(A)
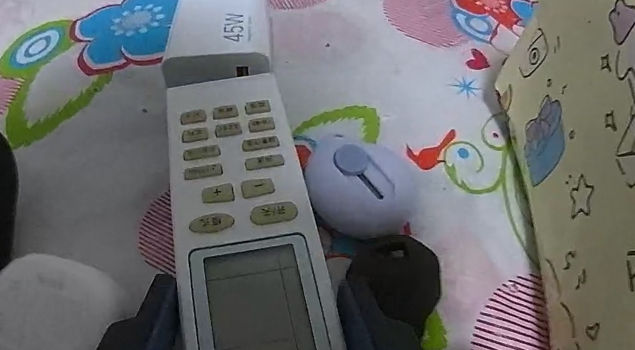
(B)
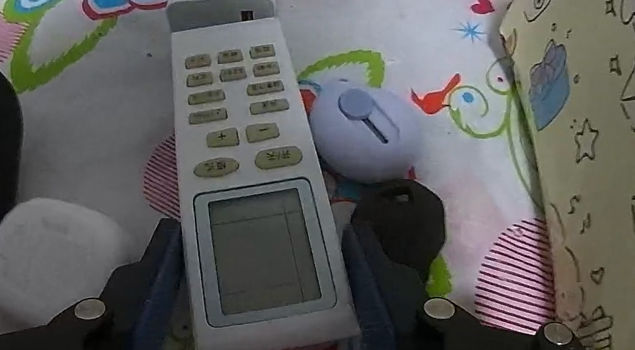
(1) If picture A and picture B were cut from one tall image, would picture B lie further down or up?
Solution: Down.
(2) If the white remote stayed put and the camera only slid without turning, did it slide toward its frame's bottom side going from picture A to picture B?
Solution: Yes.
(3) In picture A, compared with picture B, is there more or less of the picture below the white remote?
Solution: Less.
